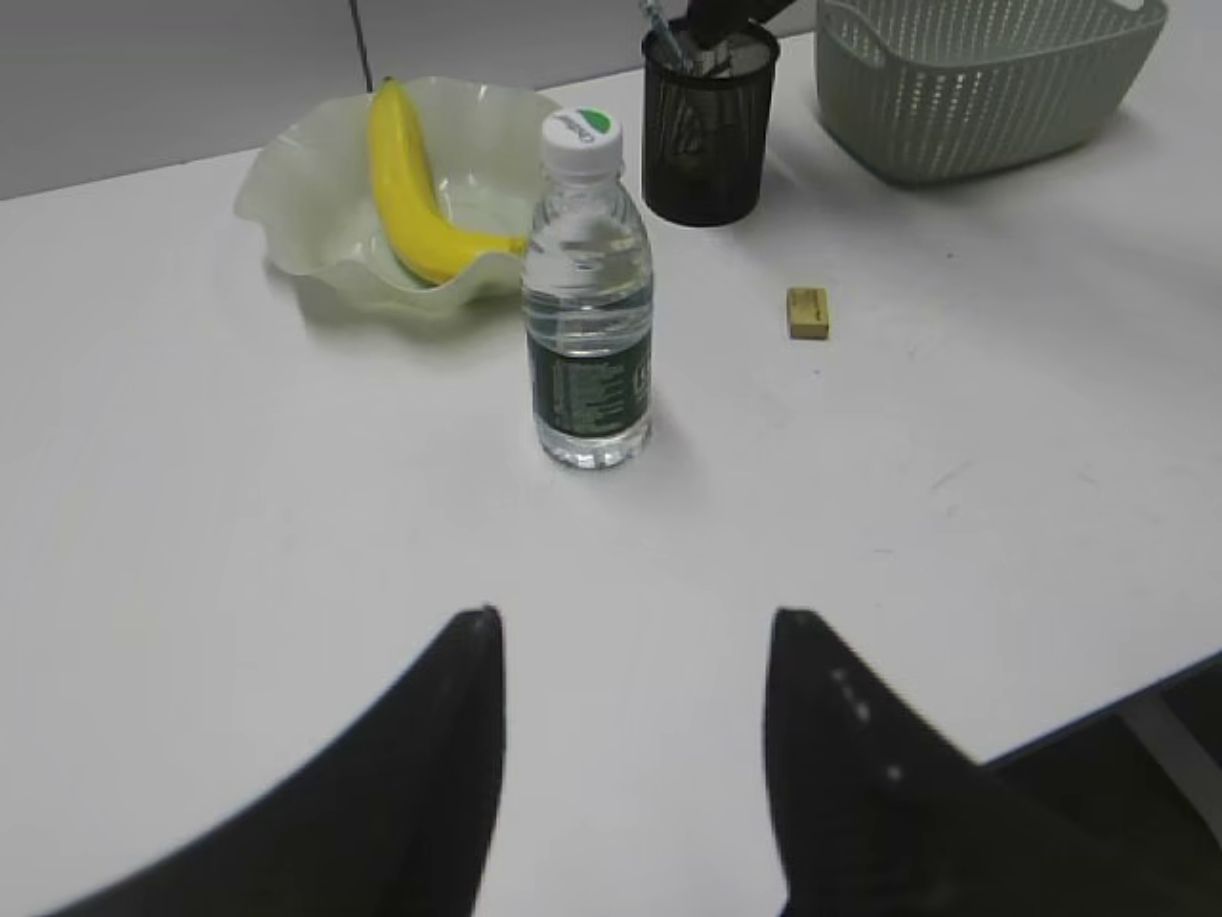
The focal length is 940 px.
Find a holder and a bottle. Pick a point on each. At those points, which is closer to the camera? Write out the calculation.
Holder: pixel (707, 125), depth ≈ 54.8 cm
Bottle: pixel (589, 316), depth ≈ 38.3 cm
Comparison: 38.3 < 54.8
Closer to the camera: bottle
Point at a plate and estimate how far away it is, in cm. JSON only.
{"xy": [316, 201], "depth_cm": 58.2}
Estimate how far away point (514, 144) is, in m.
0.612
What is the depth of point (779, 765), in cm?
10.9
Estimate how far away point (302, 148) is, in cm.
58.4
